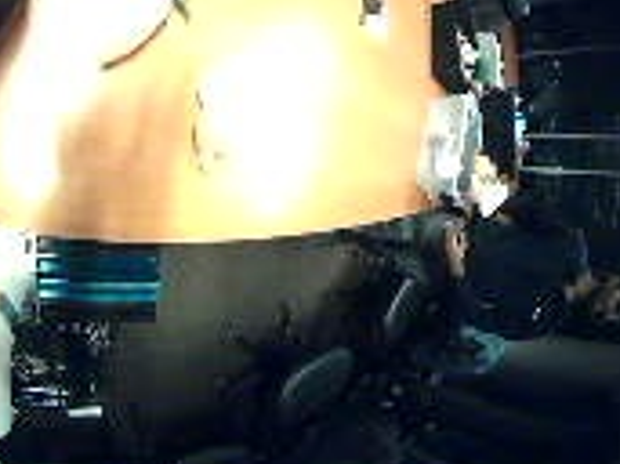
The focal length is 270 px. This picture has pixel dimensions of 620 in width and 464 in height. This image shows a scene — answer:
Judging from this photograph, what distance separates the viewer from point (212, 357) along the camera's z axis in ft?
5.225

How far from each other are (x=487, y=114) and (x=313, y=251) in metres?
1.406

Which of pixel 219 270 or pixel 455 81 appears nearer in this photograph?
pixel 455 81

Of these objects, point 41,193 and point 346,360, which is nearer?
point 41,193

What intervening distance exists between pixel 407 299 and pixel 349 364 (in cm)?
66.3

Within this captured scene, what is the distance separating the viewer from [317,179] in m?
0.688

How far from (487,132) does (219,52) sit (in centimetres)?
156.0

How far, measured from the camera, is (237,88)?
0.463 metres

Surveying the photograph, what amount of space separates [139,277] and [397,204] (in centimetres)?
87.3

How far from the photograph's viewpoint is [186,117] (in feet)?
1.364

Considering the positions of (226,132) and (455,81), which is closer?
(226,132)

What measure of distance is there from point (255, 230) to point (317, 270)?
1452mm

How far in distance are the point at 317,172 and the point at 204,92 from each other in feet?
1.162

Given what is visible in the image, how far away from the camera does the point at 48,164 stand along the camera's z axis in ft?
0.947

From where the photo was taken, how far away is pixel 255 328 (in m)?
1.758

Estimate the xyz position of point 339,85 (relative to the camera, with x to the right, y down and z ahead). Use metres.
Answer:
(0.087, -0.384, 0.654)

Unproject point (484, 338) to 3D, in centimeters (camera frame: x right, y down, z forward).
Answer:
(125.9, 86.9, 184.6)

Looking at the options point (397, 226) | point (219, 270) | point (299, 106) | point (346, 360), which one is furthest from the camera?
point (397, 226)

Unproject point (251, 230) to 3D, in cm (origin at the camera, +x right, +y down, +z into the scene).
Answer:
(-12.4, 0.0, 59.0)

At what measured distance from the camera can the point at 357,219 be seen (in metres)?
0.856

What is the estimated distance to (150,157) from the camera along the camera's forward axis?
15.61 inches

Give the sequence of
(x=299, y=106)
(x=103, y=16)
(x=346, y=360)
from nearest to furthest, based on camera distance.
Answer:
(x=103, y=16) → (x=299, y=106) → (x=346, y=360)

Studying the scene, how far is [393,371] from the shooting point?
217.1 cm
